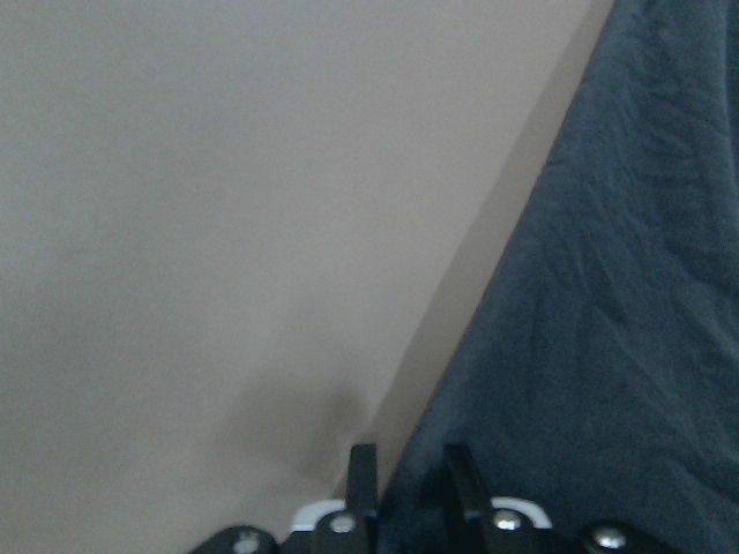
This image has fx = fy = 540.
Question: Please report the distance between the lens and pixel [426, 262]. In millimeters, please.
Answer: About 166 mm.

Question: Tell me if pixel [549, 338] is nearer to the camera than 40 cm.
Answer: Yes.

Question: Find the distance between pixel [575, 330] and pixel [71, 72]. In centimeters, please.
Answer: About 16.8 cm.

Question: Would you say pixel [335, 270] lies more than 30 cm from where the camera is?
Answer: No.

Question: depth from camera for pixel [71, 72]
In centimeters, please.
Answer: About 12.9 cm.

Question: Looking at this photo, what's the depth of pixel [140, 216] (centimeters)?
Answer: About 13.1 cm.

